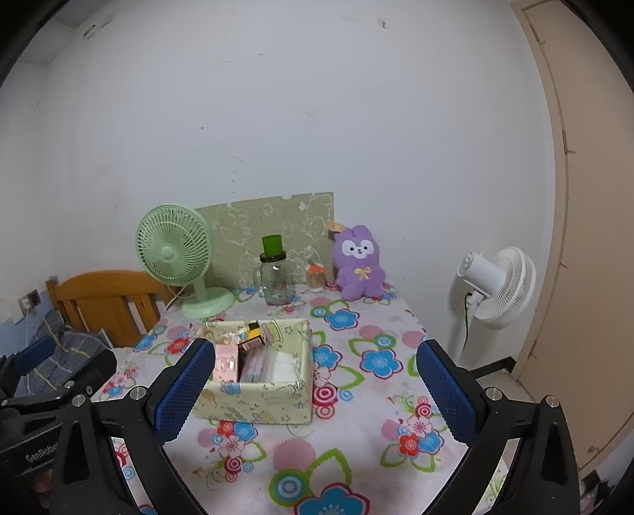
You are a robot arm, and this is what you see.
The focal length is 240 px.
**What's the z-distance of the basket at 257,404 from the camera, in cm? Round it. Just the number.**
28

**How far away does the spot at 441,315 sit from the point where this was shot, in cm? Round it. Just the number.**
88

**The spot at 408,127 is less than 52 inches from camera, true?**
yep

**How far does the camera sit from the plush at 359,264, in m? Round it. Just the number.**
0.65

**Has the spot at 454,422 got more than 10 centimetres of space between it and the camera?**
nope

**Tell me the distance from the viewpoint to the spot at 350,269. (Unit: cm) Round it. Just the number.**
65

